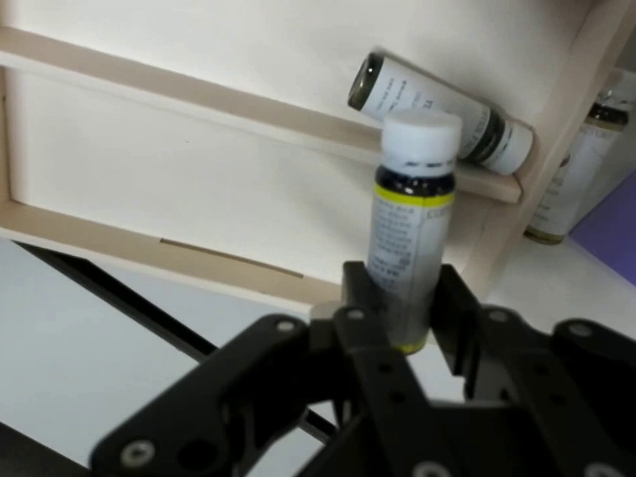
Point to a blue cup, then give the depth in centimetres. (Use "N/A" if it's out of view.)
N/A

Distance from camera: which is greater, the spot at x=254, y=412 or the spot at x=285, y=179? Reply in plain English.
The spot at x=285, y=179 is the farther one.

